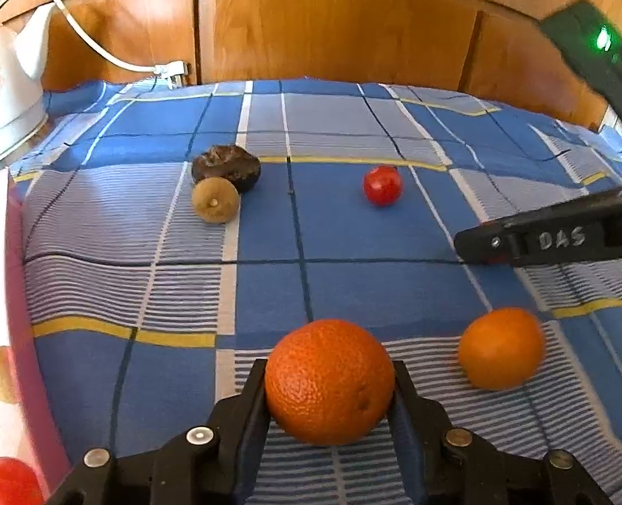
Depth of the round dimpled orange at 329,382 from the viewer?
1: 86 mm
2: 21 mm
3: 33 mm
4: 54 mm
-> 1
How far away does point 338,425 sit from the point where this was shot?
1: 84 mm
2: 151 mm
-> 1
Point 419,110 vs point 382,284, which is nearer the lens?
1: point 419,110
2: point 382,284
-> 2
